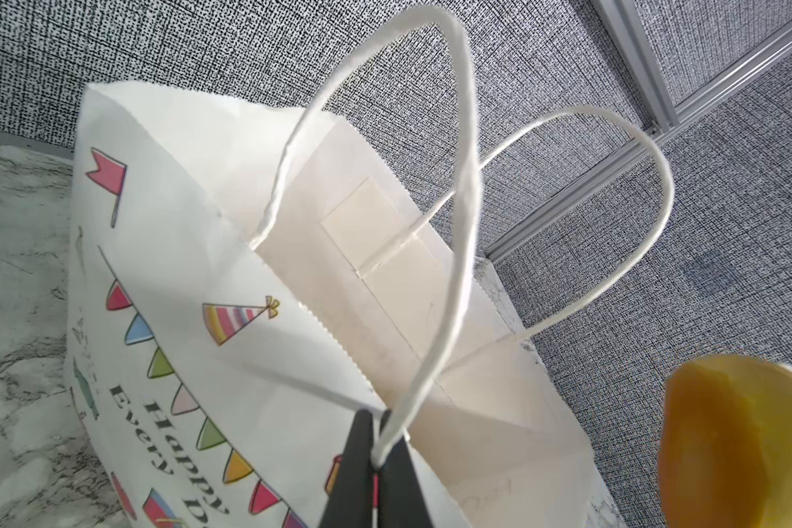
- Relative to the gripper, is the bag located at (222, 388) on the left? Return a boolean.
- true
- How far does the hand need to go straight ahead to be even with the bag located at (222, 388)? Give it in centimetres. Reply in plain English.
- Estimated 2.6cm.
